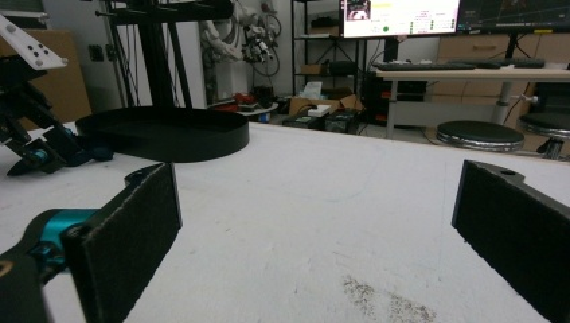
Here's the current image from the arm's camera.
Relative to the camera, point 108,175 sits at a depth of 0.33 m.
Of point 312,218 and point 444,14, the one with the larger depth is point 444,14.
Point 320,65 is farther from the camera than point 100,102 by 1.11 m.
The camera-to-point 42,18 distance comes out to 1.68 m.
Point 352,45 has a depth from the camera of 3.02 m.
